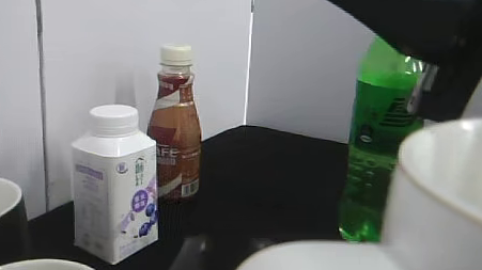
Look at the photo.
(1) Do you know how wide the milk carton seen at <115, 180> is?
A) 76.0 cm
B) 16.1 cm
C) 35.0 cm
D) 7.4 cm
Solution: D
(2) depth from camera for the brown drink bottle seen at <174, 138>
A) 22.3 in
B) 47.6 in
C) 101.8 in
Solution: A
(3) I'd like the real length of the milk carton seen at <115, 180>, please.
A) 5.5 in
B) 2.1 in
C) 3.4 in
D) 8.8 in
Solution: A
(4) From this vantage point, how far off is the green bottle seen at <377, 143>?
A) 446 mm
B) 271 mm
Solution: A
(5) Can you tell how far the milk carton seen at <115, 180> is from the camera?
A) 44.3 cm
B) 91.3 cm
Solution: A
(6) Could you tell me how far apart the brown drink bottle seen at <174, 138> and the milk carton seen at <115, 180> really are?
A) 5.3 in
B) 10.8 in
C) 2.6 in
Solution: A
